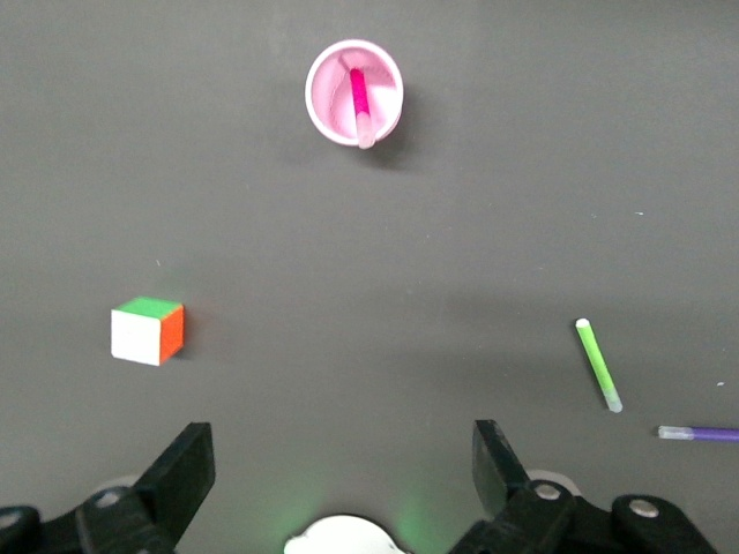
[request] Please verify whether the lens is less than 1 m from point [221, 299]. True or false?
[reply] true
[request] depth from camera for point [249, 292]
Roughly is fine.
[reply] 0.57 m
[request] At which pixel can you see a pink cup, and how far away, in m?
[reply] [335, 99], 0.49 m
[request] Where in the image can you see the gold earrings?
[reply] no gold earrings visible
